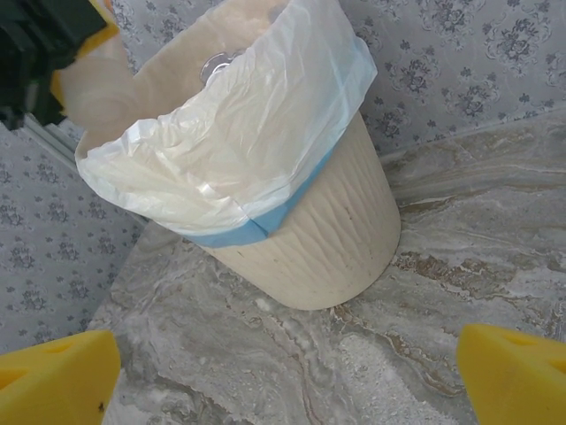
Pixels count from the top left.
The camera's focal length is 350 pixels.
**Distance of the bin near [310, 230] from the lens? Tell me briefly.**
Close to 0.306 metres.

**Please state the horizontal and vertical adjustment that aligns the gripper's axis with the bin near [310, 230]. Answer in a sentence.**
The gripper should go 0.023 metres right and 0.073 metres down.

